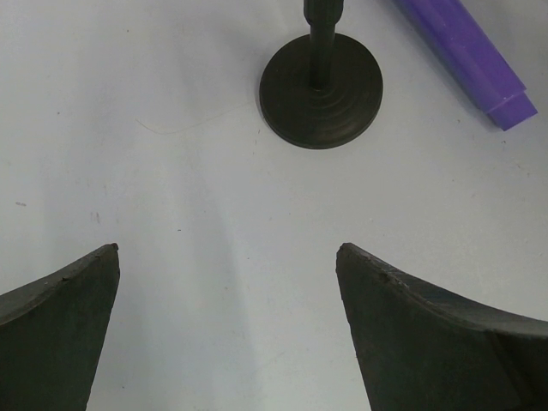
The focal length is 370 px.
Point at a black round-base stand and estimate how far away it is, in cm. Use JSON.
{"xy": [321, 85], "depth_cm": 31.5}
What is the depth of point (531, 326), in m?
0.07
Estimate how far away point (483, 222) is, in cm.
29.4
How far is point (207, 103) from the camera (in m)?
0.36
